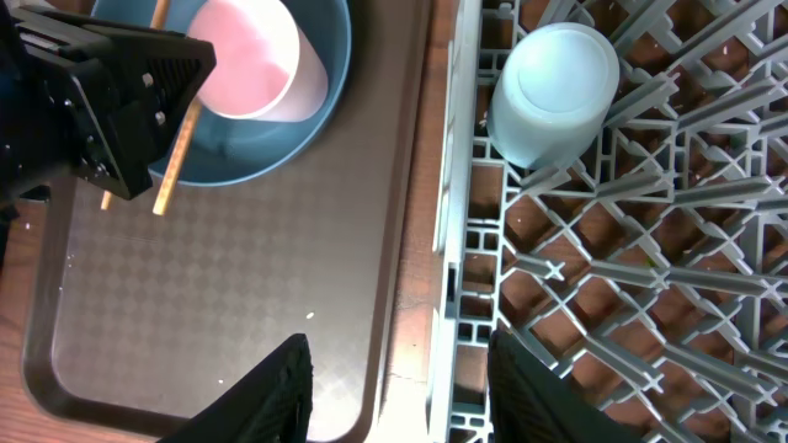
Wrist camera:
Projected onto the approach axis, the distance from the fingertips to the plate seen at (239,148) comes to 24.6 centimetres.
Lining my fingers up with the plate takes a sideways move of 12.4 centimetres to the left.
